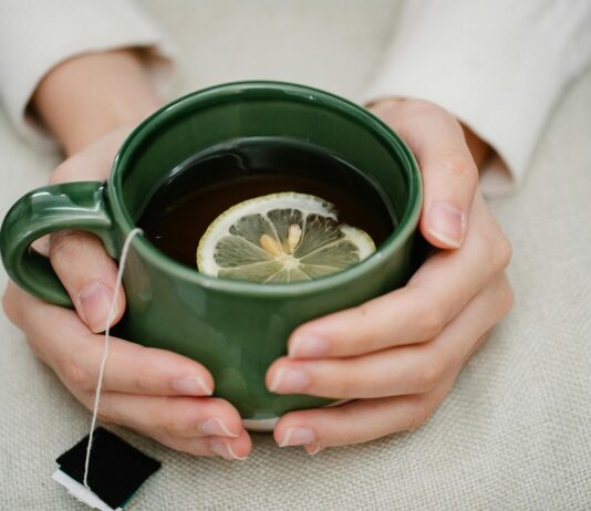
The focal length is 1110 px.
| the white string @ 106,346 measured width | 0.001 m |
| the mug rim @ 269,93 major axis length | 0.093 m |
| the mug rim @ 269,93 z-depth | 0.351 m |
